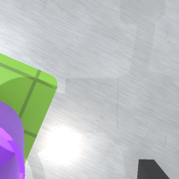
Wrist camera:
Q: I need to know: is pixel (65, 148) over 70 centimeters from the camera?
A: no
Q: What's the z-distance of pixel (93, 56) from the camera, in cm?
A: 29.1 centimeters
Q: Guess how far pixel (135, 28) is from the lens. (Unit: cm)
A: 29.8 centimeters
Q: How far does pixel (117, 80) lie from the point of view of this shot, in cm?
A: 29.7 centimeters
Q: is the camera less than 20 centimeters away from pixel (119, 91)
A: no
